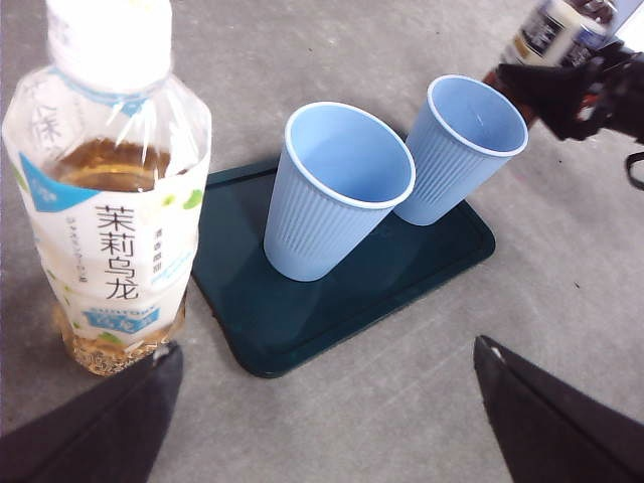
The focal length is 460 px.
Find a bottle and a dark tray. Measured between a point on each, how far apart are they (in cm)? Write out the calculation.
Bottle: pixel (106, 135), depth ≈ 13.2 cm
Dark tray: pixel (278, 321), depth ≈ 31.4 cm
Gap across the image ≈ 9.0 cm
Depth gap = 31.4 − 13.2 = 18.2 cm
Distance = √(gap across the image² + depth gap²) = √(9.0² + 18.2²) = 20.3 cm
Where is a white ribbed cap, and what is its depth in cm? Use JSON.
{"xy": [111, 44], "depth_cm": 11.6}
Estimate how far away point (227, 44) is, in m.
0.471
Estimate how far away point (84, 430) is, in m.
0.081
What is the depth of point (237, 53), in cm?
46.8
